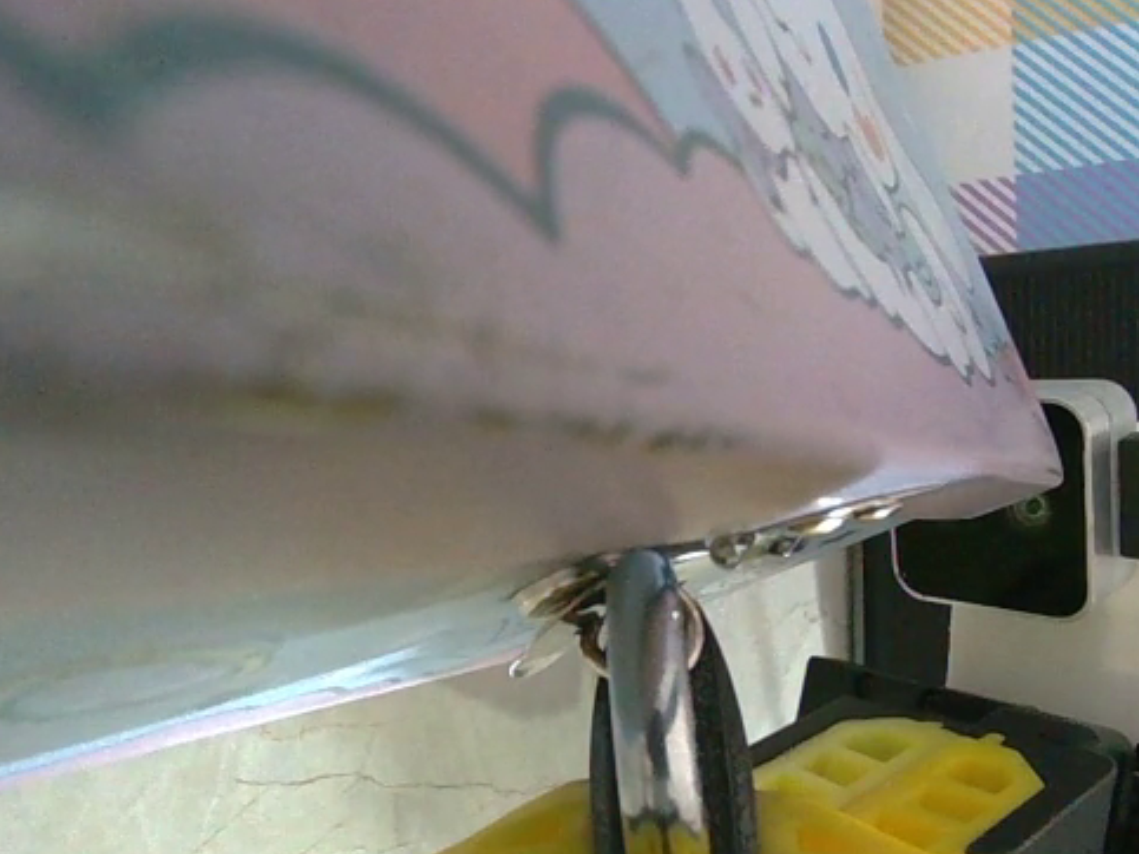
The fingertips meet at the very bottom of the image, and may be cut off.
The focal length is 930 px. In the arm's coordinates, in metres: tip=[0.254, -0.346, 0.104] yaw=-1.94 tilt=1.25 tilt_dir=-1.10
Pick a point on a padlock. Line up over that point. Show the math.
Padlock: pixel (656, 746)
Spot straight below the gripper: (133, 828)
Gap right in the image ~ -0.027 m (as if seen from straight overhead; perspective puts the point's pixel right of the landing spot)
Gap up in the image ~ 0.007 m
Image right, in the arm's axes = (cos(yaw), sin(yaw)) = (cos(-1.94), sin(-1.94)) = (-0.361, -0.933)
Image up, in the arm's axes = (-sin(yaw), cos(yaw)) = (0.933, -0.361)
Move = gap right * image right + gap up * image up = -0.027 * (-0.361, -0.933) + 0.007 * (0.933, -0.361) = (0.016, 0.023) m
New position = tip + move = (0.254, -0.346) + (0.016, 0.023) = (0.270, -0.323) m
Distance to move = sqrt(0.016**2 + 0.023**2) = 0.028 m
Already lined up (within 0.02 m)? 0.028 >= 0.02, so no
